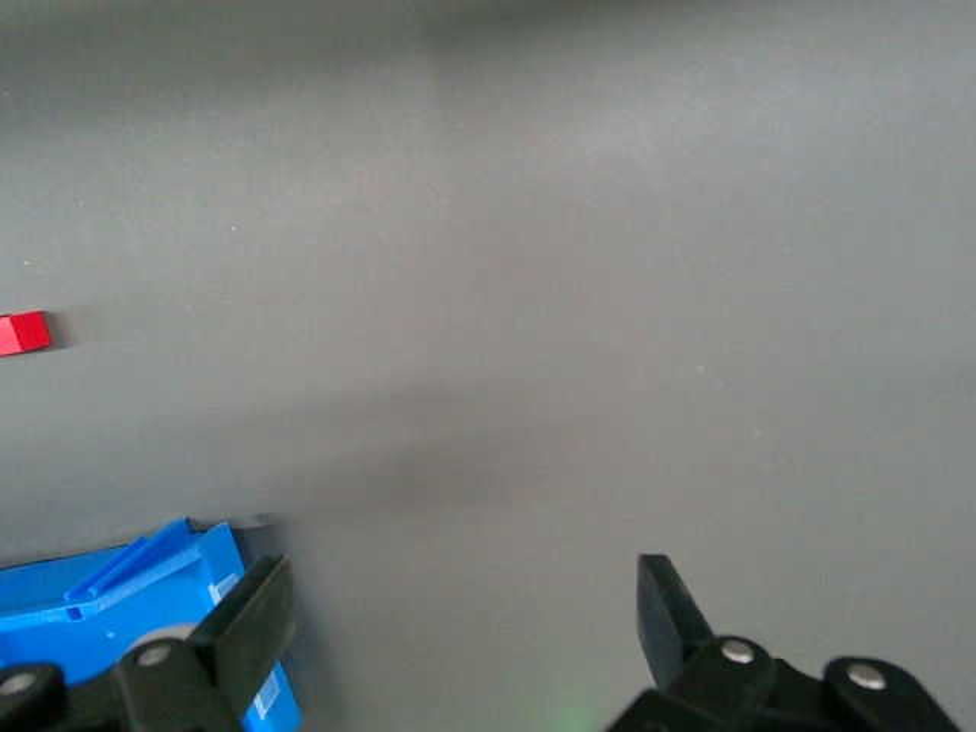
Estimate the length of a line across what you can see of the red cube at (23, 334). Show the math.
Real span: about 3.6 cm
Edge pixels: (21, 314), (26, 351)
Span in the image = sqrt((26 - 21)^2 + (351 - 314)^2) = 37 px
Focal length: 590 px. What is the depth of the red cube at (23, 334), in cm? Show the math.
Depth = focal length * real span / span in the image = 590 * 3.6 / 37 = 57.4 cm
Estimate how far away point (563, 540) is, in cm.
61.2
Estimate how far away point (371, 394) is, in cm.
58.5
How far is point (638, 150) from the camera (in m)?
0.510
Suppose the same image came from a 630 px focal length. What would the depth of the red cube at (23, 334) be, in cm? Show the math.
Depth = focal length * real span / span in the image = 630 * 3.6 / 37 = 61.3 cm
